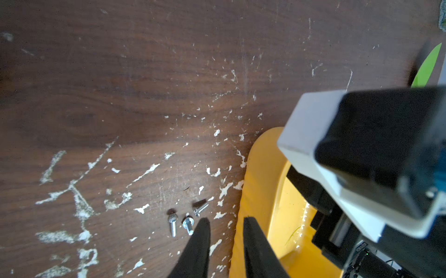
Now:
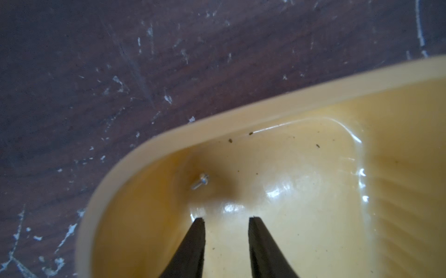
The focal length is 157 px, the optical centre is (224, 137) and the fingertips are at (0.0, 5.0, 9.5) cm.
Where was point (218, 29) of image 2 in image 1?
[287, 73]
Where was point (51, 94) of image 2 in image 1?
[187, 58]
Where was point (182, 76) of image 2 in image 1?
[265, 88]
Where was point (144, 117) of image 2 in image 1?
[239, 102]
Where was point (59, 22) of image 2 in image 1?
[216, 18]
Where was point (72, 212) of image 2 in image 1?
[161, 153]
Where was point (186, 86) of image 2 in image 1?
[264, 94]
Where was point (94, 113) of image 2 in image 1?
[211, 86]
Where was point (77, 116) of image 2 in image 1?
[199, 83]
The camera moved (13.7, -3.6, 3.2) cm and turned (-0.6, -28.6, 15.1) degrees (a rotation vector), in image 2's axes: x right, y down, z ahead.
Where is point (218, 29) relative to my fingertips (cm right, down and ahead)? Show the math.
Same point in image 1: (287, 73)
Lens distortion: small
With the camera's turn undone = (287, 73) rotated by (0.6, 28.6, -15.1) degrees = (380, 12)
Parallax in x = 380 - 218 = 162 px
Pixels from centre = 380 - 224 = 156 px
Depth = (focal length * move right - pixels from centre * move ahead) / parallax = (157 * 13.7 - 156 * 3.2) / 162 = (2150.9 - 499.2) / 162 = 1651.7 / 162 = 10.2 cm
Right of the camera ~ -0.4 cm
Down from the camera ~ -6.6 cm
Offset = (right, down, depth) - fingertips = (-0.4, -6.6, 10.2) - (0.0, 5.0, 9.5) = (-0.4, -11.6, 0.7) cm
If I closed now, would that point be between the fingertips? no
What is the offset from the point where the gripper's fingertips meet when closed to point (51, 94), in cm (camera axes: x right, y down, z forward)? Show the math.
Same point in image 1: (187, 58)
Lens distortion: small
With the camera's turn undone = (187, 58) rotated by (0.6, 28.6, -15.1) degrees = (246, 60)
Parallax in x = 246 - 51 = 195 px
Pixels from centre = 246 - 224 = 22 px
Depth = (focal length * move right - pixels from centre * move ahead) / parallax = (157 * 13.7 - 22 * 3.2) / 195 = (2150.9 - 70.4) / 195 = 2080.5 / 195 = 10.7 cm
Right of the camera ~ -11.9 cm
Down from the camera ~ -2.8 cm
Offset = (right, down, depth) - fingertips = (-11.9, -2.8, 10.7) - (0.0, 5.0, 9.5) = (-11.9, -7.8, 1.2) cm
If I closed now, would that point be between the fingertips? no
